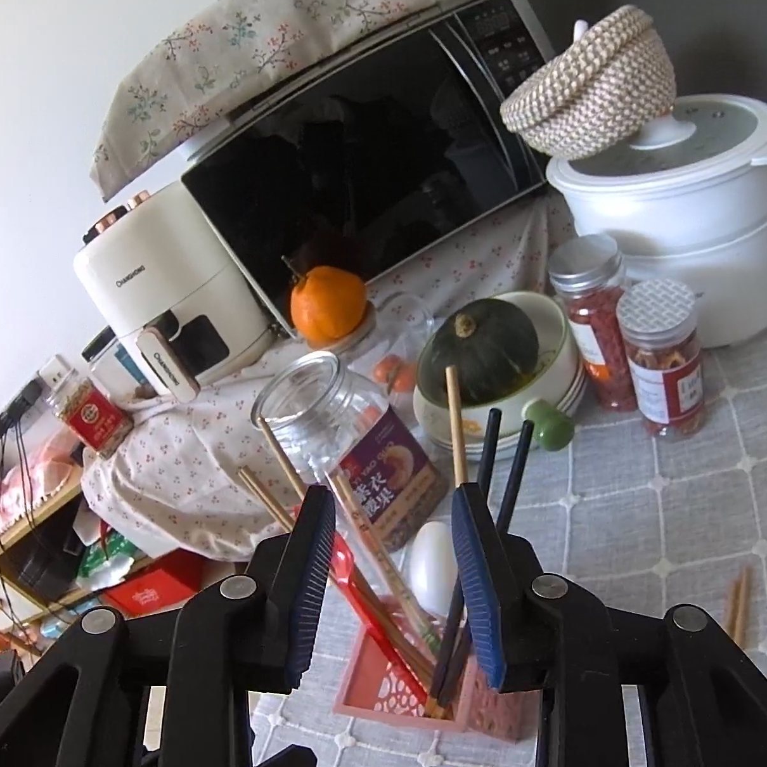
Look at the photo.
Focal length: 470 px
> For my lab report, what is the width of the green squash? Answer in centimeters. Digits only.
11.8
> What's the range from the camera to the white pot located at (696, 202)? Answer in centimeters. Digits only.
27.1
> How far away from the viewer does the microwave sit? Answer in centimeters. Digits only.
50.0
